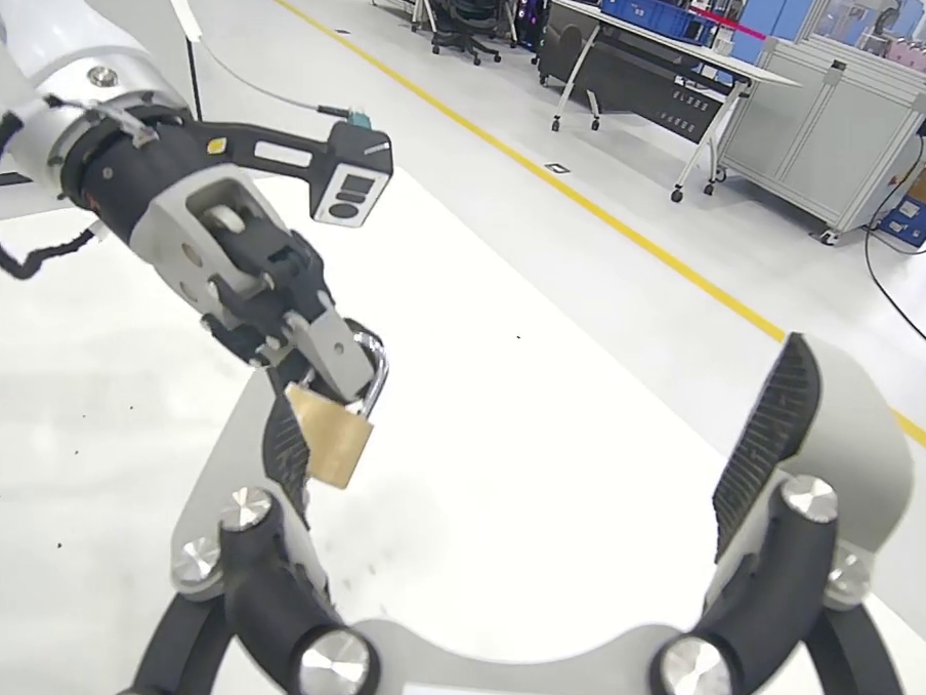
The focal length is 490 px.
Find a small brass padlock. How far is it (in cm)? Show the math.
Position in the image: (335, 432)
Edge pixels: (291, 384), (368, 417)
Span in the image = √((368 - 291)² + (417 - 384)²) = 84 px
Actual span ≈ 4.0 cm
Distance from the camera = focal length × actual span / span in the image = 490 × 4.0 / 84 = 23.3 cm
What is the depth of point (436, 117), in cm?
317.3
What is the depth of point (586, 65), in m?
3.241
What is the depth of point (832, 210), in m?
2.846
